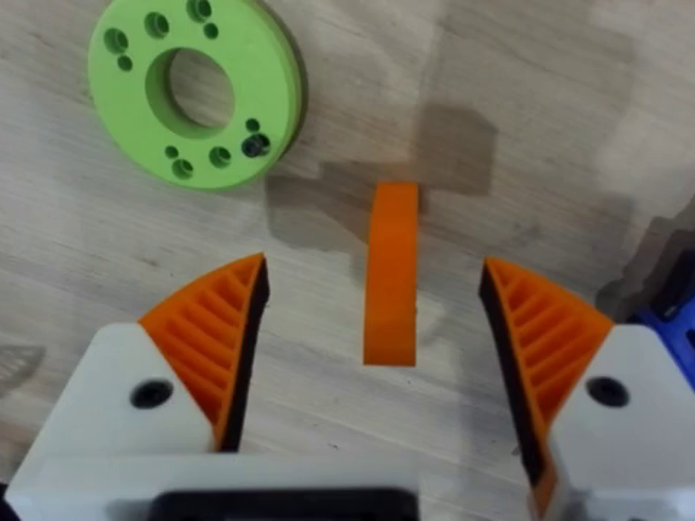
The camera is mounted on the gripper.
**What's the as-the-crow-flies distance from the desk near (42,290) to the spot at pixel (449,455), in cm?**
26.8 cm

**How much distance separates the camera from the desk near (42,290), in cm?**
31.2 cm

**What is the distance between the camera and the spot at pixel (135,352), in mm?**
131 mm

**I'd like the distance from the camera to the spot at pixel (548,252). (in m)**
0.266 m

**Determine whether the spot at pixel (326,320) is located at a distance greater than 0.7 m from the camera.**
No

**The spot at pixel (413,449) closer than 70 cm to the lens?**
Yes

